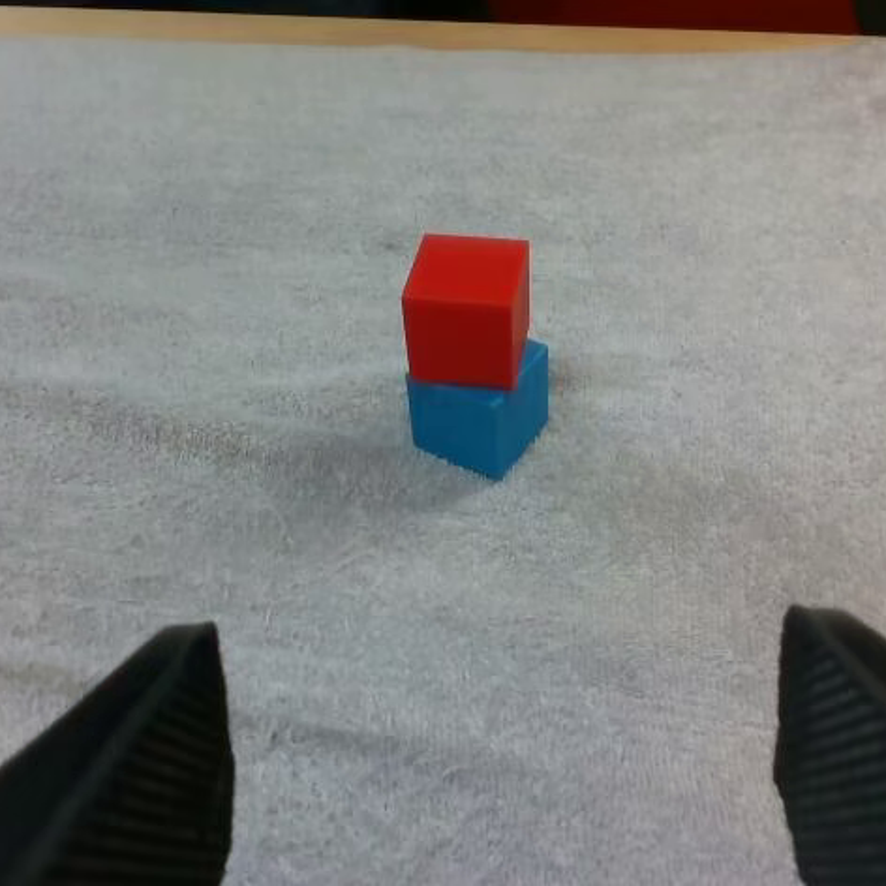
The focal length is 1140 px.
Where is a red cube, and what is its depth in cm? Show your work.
Location: (468, 284)
Endpoints: (460, 384), (470, 238)
Size in the image = sqrt((470 - 460)^2 + (384 - 238)^2) = 146 px
Actual size: about 5.3 cm
Depth = focal length * actual size / size in the image = 1140 * 5.3 / 146 = 41.4 cm
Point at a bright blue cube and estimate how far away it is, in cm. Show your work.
Location: (475, 427)
Endpoints: (413, 441), (547, 399)
Size in the image = sqrt((547 - 413)^2 + (441 - 399)^2) = 140 px
Actual size: about 5.5 cm
Depth = focal length * actual size / size in the image = 1140 * 5.5 / 140 = 44.8 cm
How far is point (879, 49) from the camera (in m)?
0.64
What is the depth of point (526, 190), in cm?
57.0
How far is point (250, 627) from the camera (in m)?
0.40
